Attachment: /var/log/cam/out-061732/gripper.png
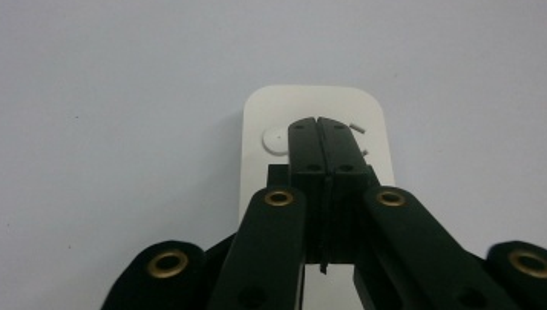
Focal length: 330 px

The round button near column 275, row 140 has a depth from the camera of 156 mm.
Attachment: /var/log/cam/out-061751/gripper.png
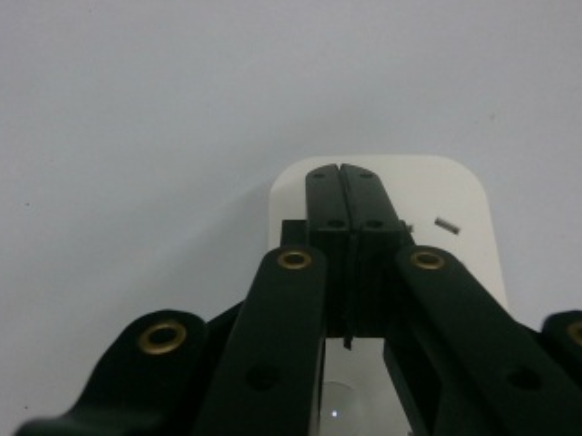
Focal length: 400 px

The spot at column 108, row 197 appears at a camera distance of 160 mm.
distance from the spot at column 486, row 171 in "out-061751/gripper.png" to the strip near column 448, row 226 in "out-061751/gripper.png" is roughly 56 mm
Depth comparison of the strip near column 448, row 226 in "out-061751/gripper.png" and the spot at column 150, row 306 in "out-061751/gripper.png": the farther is the spot at column 150, row 306 in "out-061751/gripper.png".
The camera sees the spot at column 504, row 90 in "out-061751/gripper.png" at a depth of 174 mm.
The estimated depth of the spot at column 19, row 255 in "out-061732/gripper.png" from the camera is 160 mm.
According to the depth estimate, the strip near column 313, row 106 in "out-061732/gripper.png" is 165 mm from the camera.
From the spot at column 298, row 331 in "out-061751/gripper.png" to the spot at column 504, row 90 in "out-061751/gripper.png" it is 168 mm.
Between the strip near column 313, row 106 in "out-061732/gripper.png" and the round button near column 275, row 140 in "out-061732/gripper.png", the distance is 27 mm.
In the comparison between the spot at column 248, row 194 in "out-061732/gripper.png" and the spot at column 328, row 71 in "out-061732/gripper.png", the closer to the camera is the spot at column 248, row 194 in "out-061732/gripper.png".
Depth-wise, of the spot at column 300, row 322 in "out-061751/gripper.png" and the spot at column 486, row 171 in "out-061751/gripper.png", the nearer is the spot at column 300, row 322 in "out-061751/gripper.png".
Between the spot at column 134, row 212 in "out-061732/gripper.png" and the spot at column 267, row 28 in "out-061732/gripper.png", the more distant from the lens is the spot at column 267, row 28 in "out-061732/gripper.png".
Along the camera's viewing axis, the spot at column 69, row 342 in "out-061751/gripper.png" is 140 mm out.
